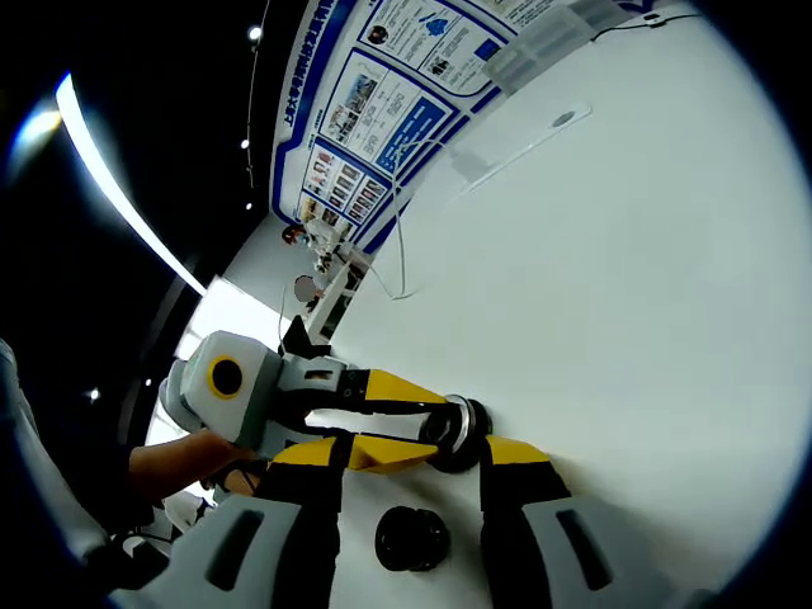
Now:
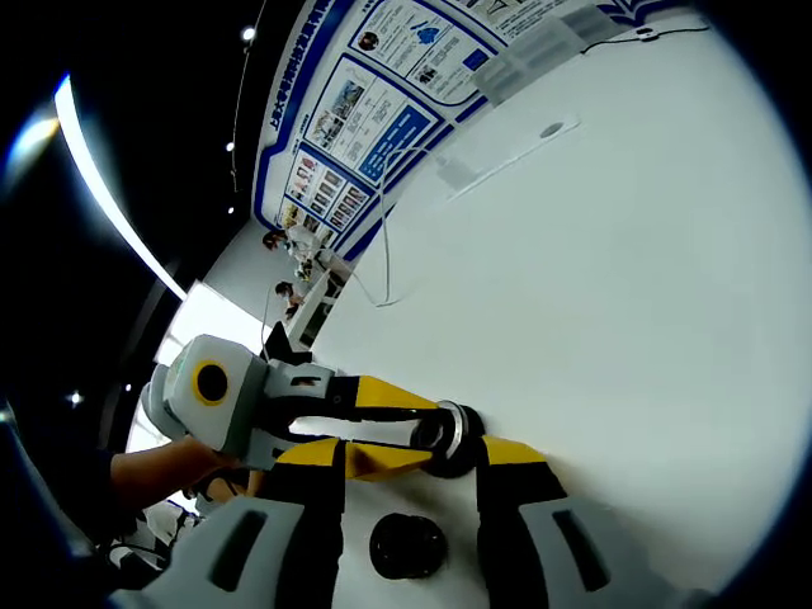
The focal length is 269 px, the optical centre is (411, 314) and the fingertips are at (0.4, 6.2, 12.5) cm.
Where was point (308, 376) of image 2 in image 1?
[321, 369]
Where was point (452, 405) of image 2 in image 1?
[460, 399]
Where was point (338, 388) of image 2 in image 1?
[348, 382]
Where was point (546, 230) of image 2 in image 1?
[558, 220]
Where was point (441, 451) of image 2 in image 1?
[447, 445]
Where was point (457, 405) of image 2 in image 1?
[465, 399]
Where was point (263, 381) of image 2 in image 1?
[277, 375]
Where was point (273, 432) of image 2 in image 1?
[287, 424]
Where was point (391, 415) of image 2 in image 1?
[400, 408]
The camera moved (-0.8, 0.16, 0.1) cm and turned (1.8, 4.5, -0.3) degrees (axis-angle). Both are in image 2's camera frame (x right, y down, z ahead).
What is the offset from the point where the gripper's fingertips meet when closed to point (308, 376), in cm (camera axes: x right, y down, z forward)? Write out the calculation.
Same point in image 1: (321, 369)
Lens distortion: too large to triangulate
Estimated depth ≈ 16.5 cm
Right of the camera ≈ -6.7 cm
Down from the camera ≈ 4.0 cm
From the fingertips = (right, down, depth) - fingertips = (-6.7, 4.0, 16.5) - (0.4, 6.2, 12.5) = (-7.1, -2.2, 4.0) cm
If I closed now, would that point be between the fingertips? no
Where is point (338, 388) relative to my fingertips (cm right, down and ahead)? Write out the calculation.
Same point in image 1: (348, 382)
Lens distortion: too large to triangulate
Estimated depth ≈ 15.5 cm
Right of the camera ≈ -4.4 cm
Down from the camera ≈ 4.5 cm
From the fingertips = (right, down, depth) - fingertips = (-4.4, 4.5, 15.5) - (0.4, 6.2, 12.5) = (-4.8, -1.7, 3.0) cm
If I closed now, would that point be between the fingertips? no
